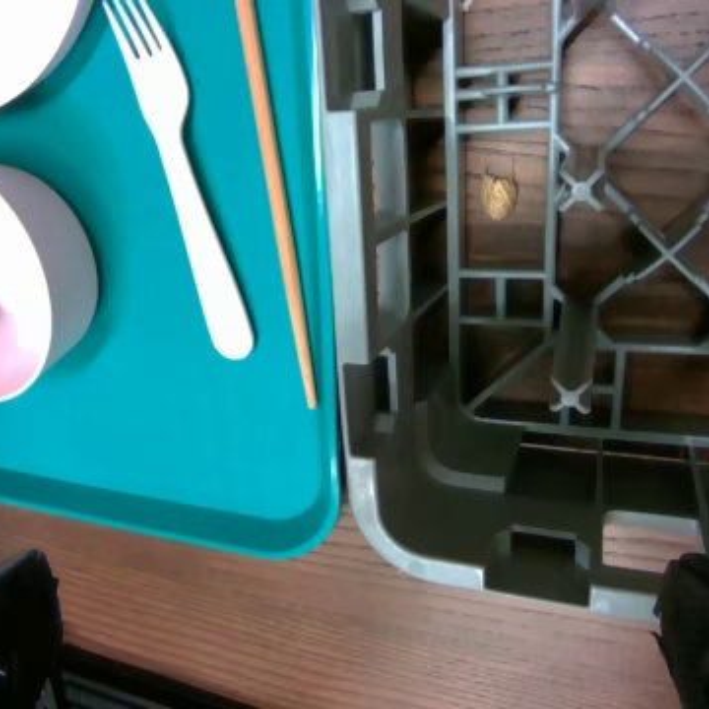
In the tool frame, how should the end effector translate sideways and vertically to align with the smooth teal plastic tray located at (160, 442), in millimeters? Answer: 109 left, then 118 down
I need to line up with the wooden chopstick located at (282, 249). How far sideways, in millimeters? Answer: 34 left
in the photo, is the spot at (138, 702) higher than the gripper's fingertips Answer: nope
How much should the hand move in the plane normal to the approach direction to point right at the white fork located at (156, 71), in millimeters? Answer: 87 left, then 67 up
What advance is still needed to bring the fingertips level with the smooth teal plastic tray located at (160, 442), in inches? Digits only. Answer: 8.8
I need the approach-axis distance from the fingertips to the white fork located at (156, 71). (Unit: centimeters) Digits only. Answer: 22.0
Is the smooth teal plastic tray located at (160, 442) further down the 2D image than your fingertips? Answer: nope
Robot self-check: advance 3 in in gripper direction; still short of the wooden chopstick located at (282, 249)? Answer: yep
